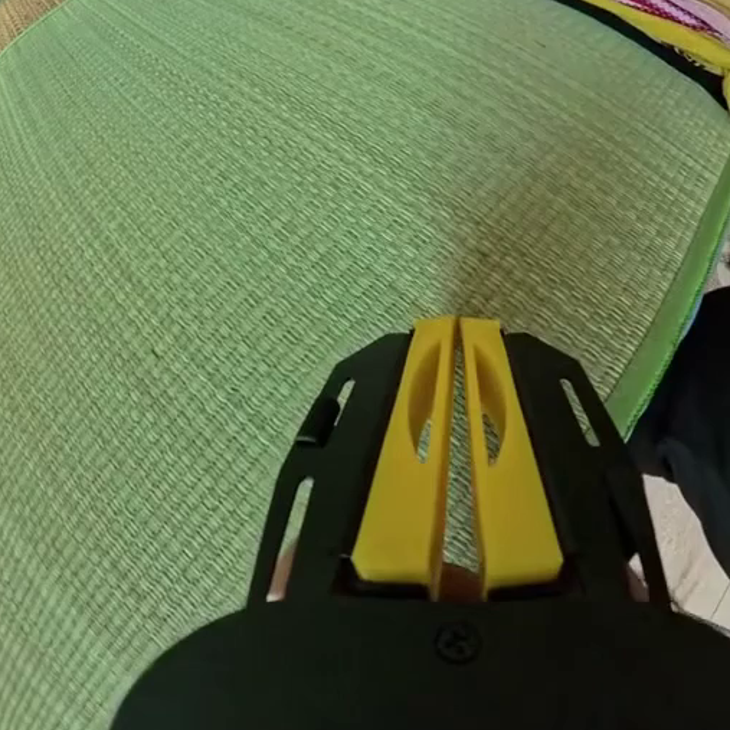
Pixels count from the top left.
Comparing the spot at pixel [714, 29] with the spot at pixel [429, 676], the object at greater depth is the spot at pixel [714, 29].
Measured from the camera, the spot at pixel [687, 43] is twenty-five centimetres away.
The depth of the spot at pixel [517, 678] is four centimetres.
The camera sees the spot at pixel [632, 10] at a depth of twenty-seven centimetres.
